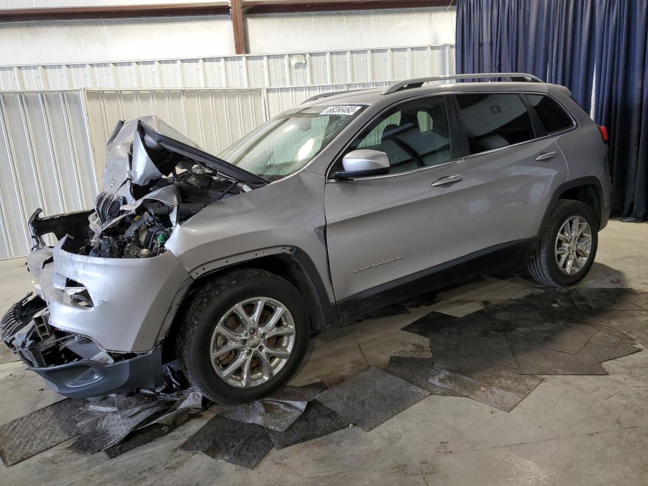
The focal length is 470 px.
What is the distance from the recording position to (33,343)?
2.35 m

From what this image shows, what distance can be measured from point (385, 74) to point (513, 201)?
5.26 m

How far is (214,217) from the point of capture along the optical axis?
234 cm

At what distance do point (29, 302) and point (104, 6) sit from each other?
6.46 metres

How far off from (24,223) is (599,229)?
6.83 metres

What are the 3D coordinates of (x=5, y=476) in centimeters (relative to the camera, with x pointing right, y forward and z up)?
(-148, 220, -108)

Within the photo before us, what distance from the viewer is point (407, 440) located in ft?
7.29

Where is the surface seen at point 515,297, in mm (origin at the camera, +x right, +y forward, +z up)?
(1542, 3807, -442)

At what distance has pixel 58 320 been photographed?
2273mm

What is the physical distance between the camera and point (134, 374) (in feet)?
7.39

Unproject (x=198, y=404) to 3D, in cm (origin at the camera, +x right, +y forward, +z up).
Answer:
(-67, 254, -87)

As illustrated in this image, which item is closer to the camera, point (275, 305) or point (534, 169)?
point (275, 305)

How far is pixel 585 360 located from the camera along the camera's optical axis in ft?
9.18

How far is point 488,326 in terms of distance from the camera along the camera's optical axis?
3.32 meters

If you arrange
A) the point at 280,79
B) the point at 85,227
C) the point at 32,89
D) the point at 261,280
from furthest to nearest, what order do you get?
the point at 280,79 → the point at 32,89 → the point at 85,227 → the point at 261,280

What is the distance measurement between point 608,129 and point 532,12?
80.5 inches

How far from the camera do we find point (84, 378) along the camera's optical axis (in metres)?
2.31

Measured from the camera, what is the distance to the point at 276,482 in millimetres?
2027

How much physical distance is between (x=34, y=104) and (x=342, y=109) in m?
5.06

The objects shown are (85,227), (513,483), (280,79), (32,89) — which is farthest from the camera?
(280,79)

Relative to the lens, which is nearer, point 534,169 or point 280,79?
point 534,169

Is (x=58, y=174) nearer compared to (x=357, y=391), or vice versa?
(x=357, y=391)

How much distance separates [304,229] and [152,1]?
6.89 meters
